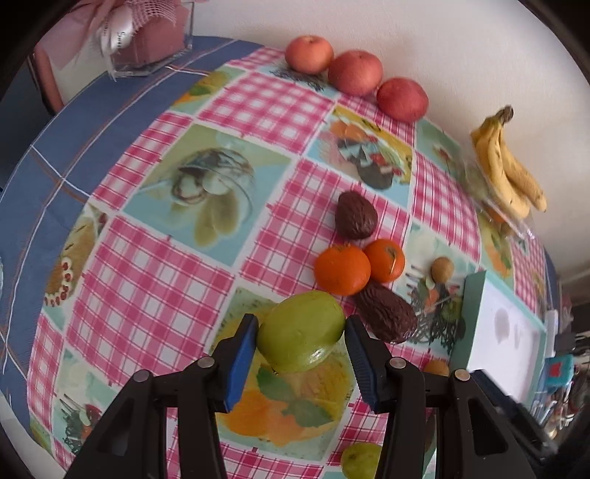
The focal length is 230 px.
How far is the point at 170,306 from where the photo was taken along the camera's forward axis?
0.14 m

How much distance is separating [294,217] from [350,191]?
0.170 feet

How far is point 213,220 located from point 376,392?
15.6 cm

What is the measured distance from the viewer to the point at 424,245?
0.669 feet

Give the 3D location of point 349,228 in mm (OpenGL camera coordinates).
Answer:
(38, 23, -165)

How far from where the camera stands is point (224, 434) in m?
0.12

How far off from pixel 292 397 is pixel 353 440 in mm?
71

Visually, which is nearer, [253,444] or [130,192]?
[253,444]

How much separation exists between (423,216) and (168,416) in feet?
0.96

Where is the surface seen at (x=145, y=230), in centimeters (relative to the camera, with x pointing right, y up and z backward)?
(-12.1, 2.3, -14.9)

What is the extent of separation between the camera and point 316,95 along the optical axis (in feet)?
0.76

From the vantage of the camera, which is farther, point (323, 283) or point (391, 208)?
point (391, 208)

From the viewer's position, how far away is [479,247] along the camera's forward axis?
0.736 ft

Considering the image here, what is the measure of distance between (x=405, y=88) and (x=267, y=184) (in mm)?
239

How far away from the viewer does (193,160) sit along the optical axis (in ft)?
0.57

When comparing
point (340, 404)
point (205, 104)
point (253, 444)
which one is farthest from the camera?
point (205, 104)

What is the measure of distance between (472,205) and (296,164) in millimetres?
266

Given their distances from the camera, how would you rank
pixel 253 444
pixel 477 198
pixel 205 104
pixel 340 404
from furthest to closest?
pixel 477 198
pixel 205 104
pixel 340 404
pixel 253 444

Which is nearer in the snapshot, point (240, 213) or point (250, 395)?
point (250, 395)

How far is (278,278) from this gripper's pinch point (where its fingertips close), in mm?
42

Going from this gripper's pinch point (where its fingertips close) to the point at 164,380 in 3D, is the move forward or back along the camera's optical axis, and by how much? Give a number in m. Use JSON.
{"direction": "back", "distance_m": 0.065}

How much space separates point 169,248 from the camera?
0.15m

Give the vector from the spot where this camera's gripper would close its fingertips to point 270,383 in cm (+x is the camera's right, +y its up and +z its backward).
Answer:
(-2.0, -5.3, -1.2)

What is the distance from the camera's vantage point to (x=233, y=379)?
70mm

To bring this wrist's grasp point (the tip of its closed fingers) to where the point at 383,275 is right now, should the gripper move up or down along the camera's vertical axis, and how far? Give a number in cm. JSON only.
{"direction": "up", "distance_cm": 2.3}

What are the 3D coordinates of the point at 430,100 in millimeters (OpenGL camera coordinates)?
(225, 274, -268)

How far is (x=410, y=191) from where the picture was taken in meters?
0.22
